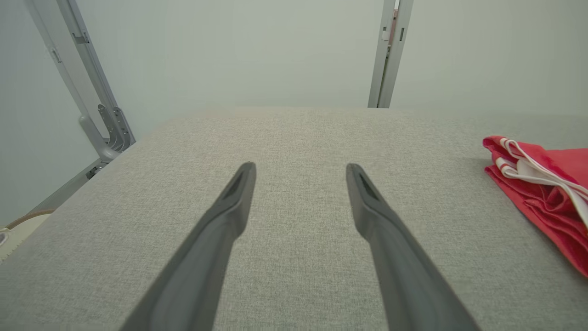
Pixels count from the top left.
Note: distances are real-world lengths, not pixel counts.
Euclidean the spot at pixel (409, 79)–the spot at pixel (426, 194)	61 centimeters.
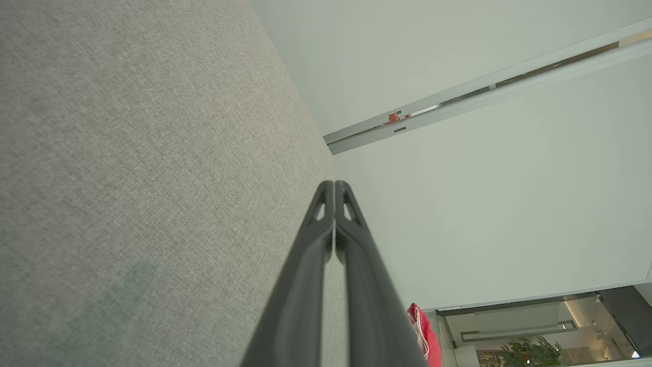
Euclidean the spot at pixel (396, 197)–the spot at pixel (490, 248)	44 centimeters.
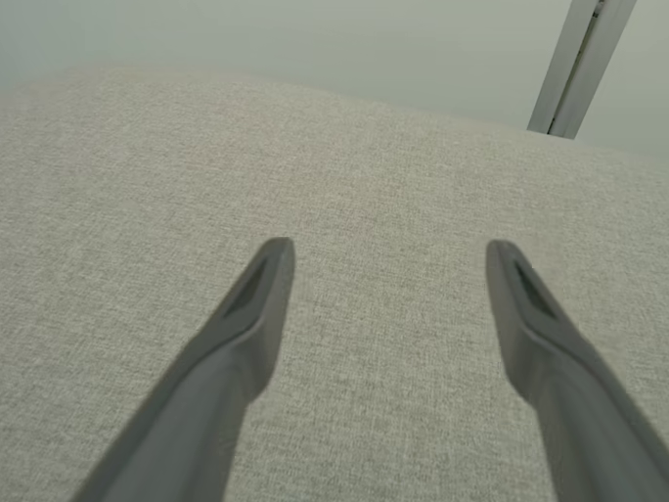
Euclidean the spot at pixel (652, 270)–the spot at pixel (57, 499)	30 centimeters.
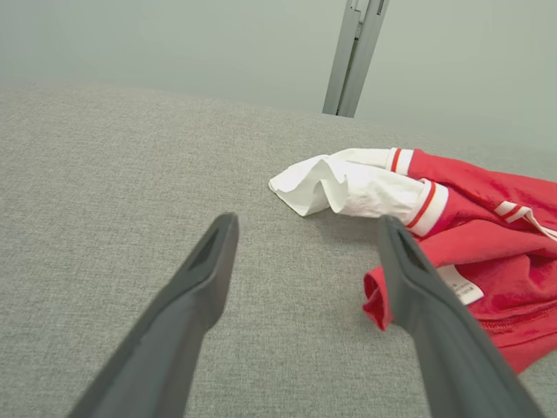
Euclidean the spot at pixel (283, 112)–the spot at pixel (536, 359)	36 centimeters.
